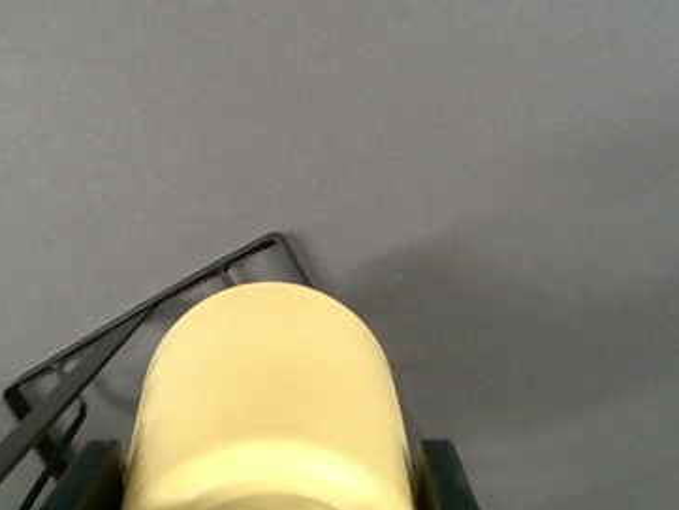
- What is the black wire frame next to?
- It's next to the yellow rounded object, on its left side.
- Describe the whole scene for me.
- A smooth, pale yellow rounded object, possibly a cup, sits at the bottom of the view between dark gripper fingers. Behind it to the left is a black wire frame or rack. The background is a plain grey surface with a soft shadow on the right.
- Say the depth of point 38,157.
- Around 28.6 cm.
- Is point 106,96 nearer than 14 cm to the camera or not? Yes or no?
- No
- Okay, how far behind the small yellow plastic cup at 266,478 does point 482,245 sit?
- By about 17.1 cm.
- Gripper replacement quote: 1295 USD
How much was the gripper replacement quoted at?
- It was quoted at 1295 USD.
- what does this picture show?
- A wrist-camera view of a yellow rounded object between dark gripper fingers, with a black wire frame beside it on a grey surface.
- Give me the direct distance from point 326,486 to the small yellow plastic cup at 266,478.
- The distance is about 1.0 cm.
